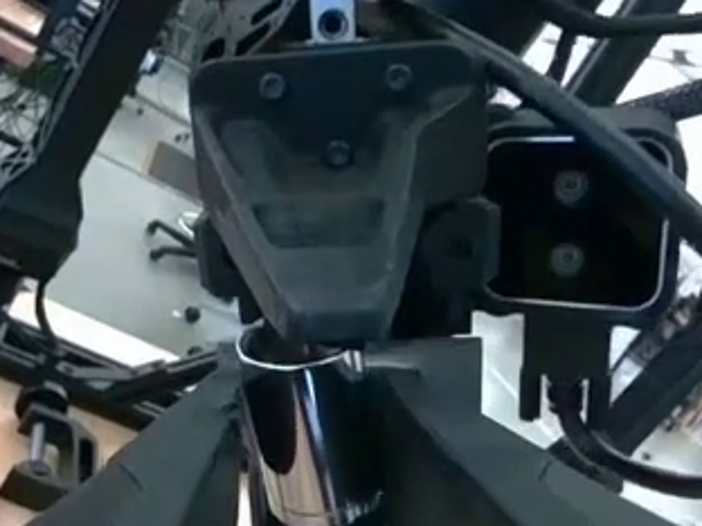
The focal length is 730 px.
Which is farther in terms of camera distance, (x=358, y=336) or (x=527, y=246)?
(x=527, y=246)

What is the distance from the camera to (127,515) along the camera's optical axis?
60mm

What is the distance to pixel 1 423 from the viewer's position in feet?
1.692

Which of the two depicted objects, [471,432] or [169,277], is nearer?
[471,432]

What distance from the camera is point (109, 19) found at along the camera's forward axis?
0.487m

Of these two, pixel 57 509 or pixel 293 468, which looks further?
pixel 293 468

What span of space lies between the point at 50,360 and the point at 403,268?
0.550 metres

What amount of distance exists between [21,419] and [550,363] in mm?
446

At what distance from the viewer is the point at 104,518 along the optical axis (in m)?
0.059

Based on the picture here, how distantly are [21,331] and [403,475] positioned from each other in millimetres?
585

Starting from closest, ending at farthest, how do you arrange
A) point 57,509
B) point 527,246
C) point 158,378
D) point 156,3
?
point 57,509 < point 527,246 < point 156,3 < point 158,378

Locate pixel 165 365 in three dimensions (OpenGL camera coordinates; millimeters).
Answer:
(-160, -88, -609)

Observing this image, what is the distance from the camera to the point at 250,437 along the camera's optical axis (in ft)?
0.333

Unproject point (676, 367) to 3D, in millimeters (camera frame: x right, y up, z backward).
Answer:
(315, -104, -762)

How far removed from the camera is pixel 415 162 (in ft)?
0.439

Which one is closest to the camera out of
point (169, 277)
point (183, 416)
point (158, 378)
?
point (183, 416)

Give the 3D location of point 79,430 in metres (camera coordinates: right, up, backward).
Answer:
(-0.201, -0.124, -0.515)

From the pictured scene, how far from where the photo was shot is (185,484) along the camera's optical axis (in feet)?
0.219

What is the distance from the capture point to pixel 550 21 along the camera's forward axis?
22.9cm

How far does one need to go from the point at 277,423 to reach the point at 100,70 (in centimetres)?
46.5

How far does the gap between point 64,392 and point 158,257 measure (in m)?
3.069

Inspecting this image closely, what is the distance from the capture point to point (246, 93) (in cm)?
14.2

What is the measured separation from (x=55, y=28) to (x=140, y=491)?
7.029ft
